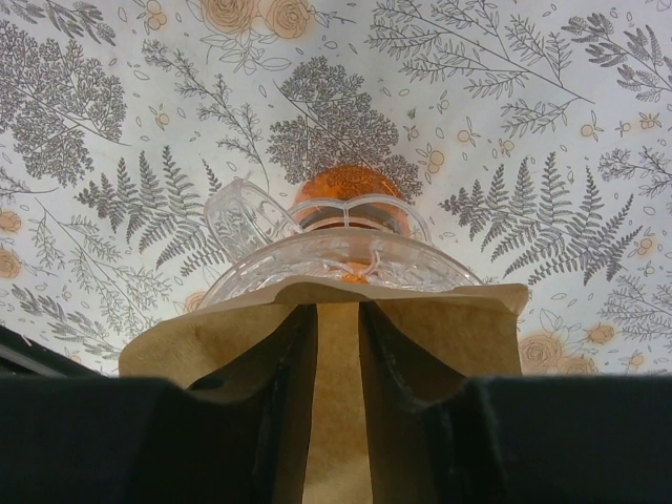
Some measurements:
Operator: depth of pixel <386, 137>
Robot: 0.300 m
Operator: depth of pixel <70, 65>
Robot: 0.290 m
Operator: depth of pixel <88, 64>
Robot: 0.289 m
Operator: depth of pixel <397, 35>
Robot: 0.277 m
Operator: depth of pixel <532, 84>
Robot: 0.285 m
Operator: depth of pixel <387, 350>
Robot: 0.094 m
